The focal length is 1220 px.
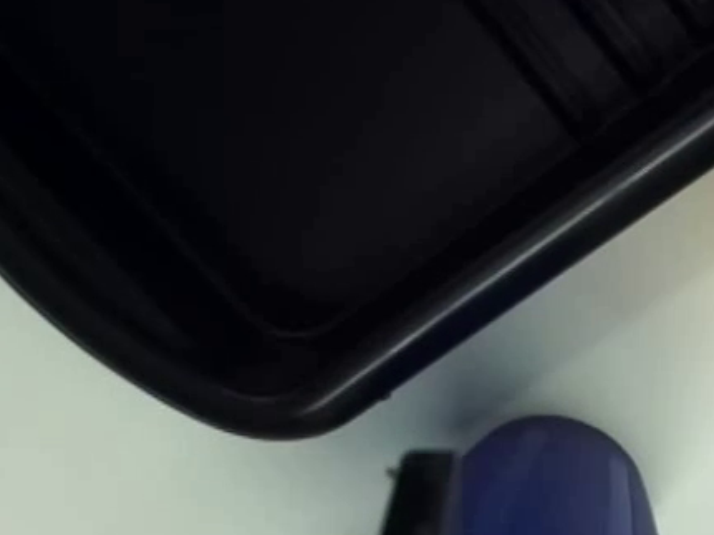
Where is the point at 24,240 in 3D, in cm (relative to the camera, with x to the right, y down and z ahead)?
(-7.8, -0.6, 30.6)

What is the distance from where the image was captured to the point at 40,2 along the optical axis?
1.018ft

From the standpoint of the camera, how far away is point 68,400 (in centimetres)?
36.3

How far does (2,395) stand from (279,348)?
0.096 metres

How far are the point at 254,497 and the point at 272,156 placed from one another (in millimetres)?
107

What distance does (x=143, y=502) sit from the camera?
37.1 centimetres

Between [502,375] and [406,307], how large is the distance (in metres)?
0.049

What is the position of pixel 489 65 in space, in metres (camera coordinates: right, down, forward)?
(0.031, -0.047, 0.286)

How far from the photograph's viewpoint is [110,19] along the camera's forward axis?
1.008 ft

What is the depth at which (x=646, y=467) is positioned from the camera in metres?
0.320

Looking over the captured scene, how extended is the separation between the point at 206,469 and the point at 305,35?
0.441 ft

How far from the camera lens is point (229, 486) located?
0.361 metres

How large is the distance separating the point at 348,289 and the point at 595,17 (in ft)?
0.311

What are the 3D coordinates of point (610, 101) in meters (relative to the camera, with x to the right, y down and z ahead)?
(0.059, -0.039, 0.280)

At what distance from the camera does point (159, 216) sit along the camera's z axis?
12.83 inches

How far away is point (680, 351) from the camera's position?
304 mm

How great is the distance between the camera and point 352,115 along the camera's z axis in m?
0.300
